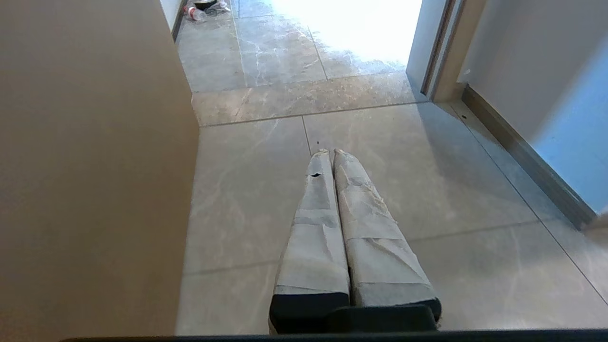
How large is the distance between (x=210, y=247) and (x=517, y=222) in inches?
34.88

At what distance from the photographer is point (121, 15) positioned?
673mm

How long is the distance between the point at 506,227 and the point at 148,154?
0.973 m

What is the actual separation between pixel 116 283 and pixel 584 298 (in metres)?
1.021

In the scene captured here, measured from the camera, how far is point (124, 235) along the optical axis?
55.3 centimetres

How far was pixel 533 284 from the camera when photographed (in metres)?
0.770

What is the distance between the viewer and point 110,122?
1.840 ft

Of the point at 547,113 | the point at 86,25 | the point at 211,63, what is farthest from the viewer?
the point at 211,63

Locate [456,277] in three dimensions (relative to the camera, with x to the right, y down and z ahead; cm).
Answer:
(38.9, 25.9, 78.8)

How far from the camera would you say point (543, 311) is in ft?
2.381

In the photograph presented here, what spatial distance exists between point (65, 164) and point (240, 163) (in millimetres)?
666

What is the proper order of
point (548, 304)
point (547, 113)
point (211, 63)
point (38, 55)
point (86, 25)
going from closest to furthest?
point (38, 55), point (86, 25), point (548, 304), point (547, 113), point (211, 63)

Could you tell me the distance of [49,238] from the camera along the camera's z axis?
0.378 metres

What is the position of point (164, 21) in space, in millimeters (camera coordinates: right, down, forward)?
(-454, -502, 1000)

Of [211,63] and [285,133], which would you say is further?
[211,63]

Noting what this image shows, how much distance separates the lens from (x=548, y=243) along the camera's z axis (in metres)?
0.843

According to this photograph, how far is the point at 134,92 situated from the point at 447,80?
1.109 metres

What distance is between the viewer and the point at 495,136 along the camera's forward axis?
3.739 ft

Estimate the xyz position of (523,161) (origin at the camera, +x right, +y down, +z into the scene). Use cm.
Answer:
(73.6, -5.0, 103.1)

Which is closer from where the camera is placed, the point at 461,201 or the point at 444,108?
the point at 461,201

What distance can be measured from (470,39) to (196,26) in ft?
5.060

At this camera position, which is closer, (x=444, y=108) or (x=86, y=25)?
(x=86, y=25)

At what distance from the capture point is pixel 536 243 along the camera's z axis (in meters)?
0.846
